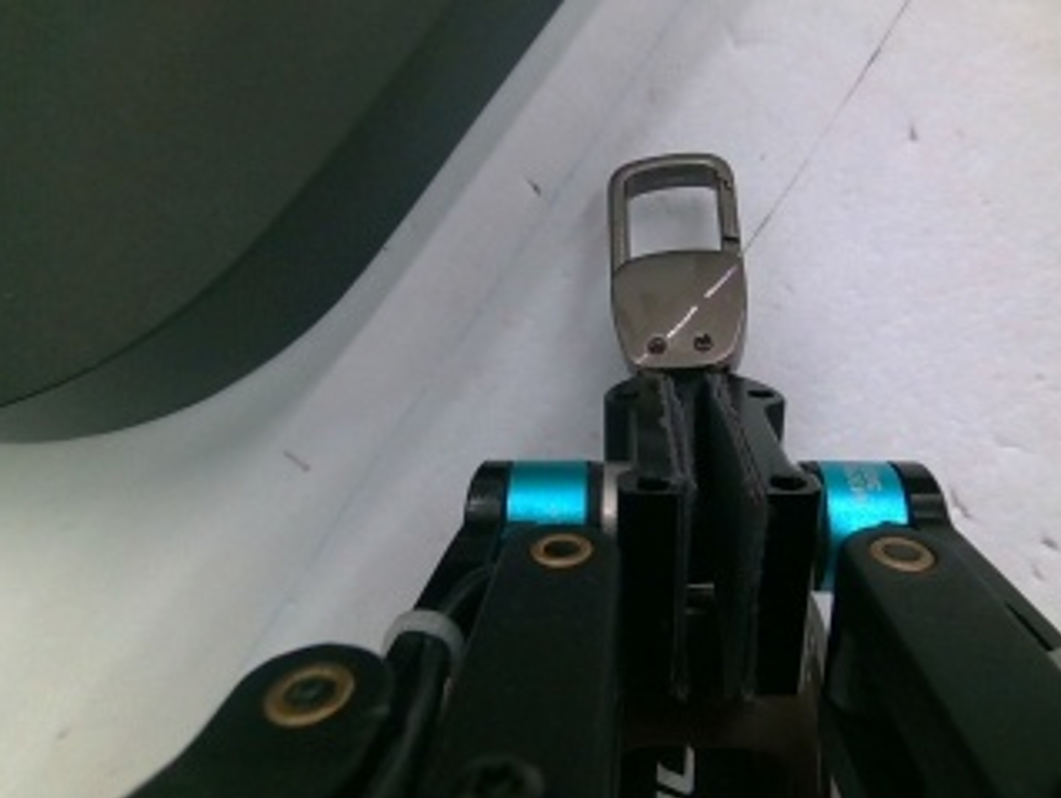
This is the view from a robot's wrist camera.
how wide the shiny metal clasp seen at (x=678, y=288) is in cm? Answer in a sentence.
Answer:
The shiny metal clasp seen at (x=678, y=288) is roughly 1.8 cm across.
